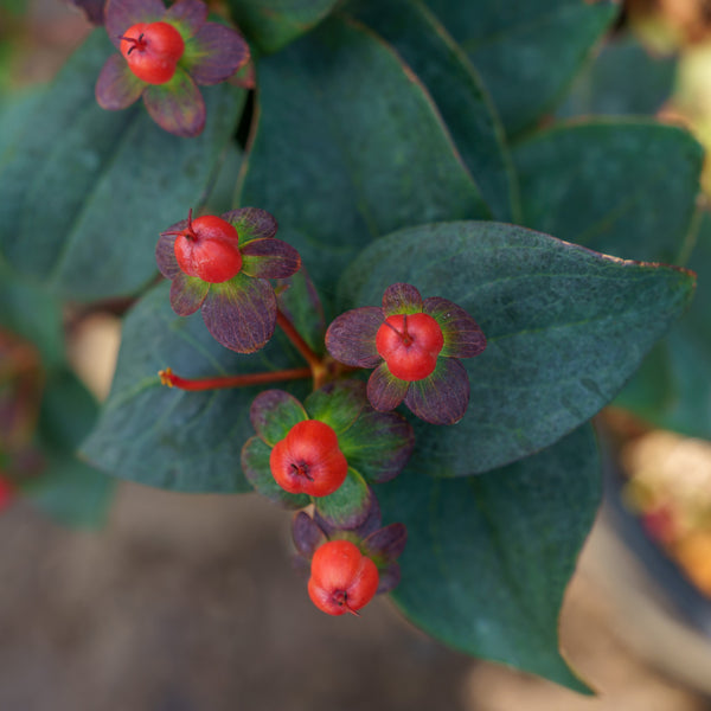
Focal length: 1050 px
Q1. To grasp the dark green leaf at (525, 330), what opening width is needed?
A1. 1.3 inches

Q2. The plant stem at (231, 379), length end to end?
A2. 0.9 inches

